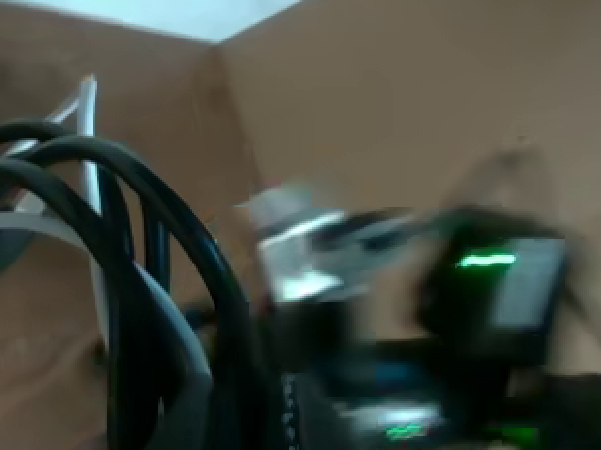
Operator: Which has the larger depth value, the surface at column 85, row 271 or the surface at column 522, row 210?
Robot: the surface at column 522, row 210
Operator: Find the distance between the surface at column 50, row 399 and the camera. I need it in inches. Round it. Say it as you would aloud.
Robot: twenty inches
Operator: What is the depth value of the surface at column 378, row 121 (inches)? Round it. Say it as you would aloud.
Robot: thirty-six inches
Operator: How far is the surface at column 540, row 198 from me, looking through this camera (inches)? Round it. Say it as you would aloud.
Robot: thirty-three inches
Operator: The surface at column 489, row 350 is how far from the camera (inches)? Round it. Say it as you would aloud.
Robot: twelve inches
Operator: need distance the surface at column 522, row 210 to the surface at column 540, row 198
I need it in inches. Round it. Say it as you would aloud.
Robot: one inch
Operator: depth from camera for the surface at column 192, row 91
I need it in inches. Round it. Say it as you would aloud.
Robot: thirty-four inches
